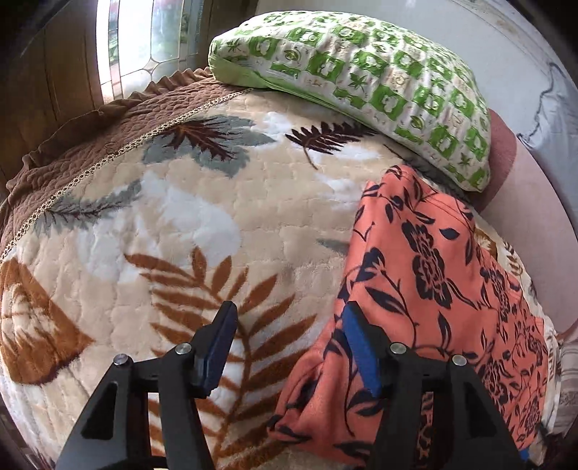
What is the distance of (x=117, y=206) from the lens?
146mm

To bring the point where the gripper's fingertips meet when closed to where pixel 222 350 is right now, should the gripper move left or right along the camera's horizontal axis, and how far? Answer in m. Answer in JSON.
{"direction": "left", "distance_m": 0.028}

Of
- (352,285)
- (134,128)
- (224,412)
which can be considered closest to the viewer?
(224,412)

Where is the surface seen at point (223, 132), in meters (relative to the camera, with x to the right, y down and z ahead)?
(-0.075, -0.135, 0.225)

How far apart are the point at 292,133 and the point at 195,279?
21.3 cm

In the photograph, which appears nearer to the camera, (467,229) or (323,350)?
(323,350)

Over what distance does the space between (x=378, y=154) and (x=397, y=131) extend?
0.047 metres

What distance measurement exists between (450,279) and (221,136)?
10.96 inches

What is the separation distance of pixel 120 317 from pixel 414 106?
14.91 inches

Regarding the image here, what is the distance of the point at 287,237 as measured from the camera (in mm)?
171

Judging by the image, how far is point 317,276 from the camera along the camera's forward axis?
16.0cm

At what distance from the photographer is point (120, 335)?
0.334ft

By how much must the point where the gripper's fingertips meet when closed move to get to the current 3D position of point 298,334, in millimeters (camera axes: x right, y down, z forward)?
(7, 20, 4)

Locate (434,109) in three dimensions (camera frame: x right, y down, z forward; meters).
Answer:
(0.199, -0.189, 0.208)

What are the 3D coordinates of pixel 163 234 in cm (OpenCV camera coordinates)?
(-9.2, -1.0, 14.6)

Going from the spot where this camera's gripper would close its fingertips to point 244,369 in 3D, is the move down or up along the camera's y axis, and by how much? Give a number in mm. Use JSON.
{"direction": "down", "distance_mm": 34}

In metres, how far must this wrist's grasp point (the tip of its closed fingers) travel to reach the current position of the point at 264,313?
0.017

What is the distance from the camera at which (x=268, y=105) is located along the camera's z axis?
27.4cm

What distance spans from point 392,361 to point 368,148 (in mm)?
277

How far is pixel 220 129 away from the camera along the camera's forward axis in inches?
8.92

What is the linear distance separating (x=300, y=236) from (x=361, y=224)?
4.9cm

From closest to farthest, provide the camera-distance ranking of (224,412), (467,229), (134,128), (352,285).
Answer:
(224,412) < (352,285) < (467,229) < (134,128)

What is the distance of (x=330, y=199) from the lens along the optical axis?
202 millimetres

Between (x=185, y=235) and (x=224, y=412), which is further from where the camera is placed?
(x=185, y=235)

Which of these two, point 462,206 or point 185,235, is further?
point 462,206

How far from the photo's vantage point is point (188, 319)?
0.122 meters

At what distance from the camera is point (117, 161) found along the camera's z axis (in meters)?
0.168
